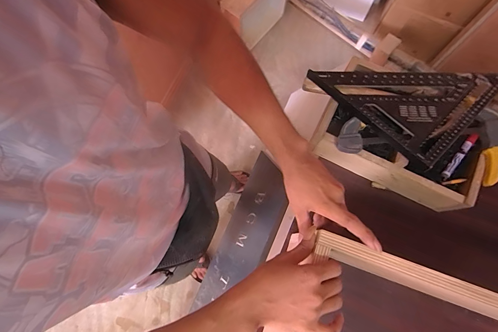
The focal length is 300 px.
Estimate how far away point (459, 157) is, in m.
0.610
